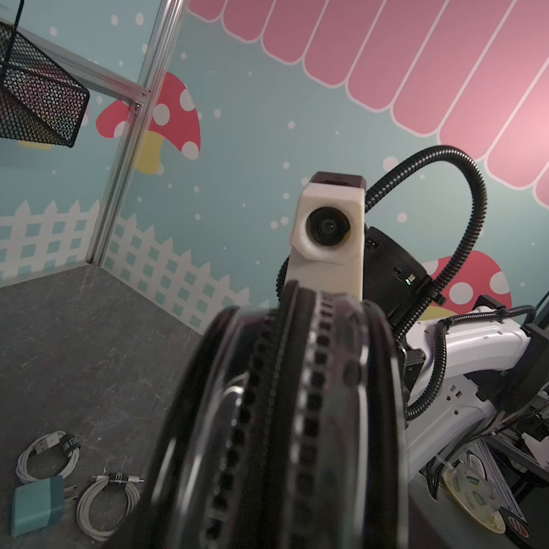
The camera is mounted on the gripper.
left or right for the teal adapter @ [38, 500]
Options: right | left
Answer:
left
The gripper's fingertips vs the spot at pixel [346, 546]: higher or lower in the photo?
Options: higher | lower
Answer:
higher
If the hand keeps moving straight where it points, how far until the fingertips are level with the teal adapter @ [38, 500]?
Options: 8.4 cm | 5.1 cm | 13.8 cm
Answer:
13.8 cm
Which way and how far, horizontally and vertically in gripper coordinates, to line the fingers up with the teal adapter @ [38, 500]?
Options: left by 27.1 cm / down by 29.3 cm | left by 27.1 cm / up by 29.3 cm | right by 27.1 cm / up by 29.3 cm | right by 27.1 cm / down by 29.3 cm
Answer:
left by 27.1 cm / down by 29.3 cm
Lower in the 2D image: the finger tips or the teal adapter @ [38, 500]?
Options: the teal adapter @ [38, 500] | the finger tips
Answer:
the teal adapter @ [38, 500]
